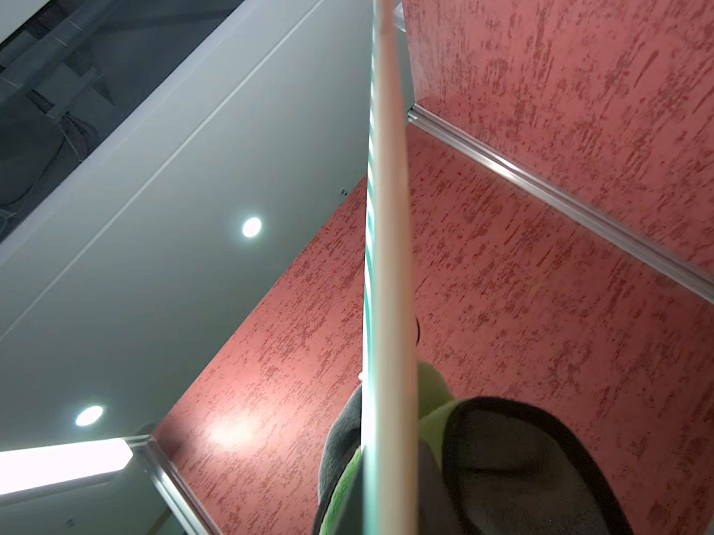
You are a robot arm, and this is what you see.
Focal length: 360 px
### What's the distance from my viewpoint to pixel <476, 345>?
30.4 inches

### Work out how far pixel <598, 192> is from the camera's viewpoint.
28.4 inches

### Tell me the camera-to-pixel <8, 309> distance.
64.3 inches

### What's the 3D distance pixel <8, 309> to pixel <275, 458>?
59.7 inches

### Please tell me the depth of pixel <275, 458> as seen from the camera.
32.0 inches

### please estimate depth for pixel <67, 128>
66.6 inches

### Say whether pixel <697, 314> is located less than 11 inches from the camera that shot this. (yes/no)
No

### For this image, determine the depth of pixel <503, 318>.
30.5 inches

